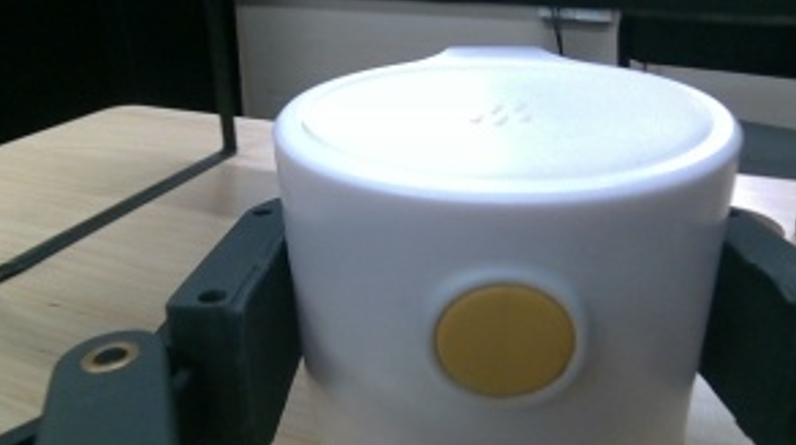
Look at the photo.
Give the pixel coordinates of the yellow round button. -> [506, 343]
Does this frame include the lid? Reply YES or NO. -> YES
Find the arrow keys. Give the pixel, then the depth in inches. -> I can't see the arrow keys here.
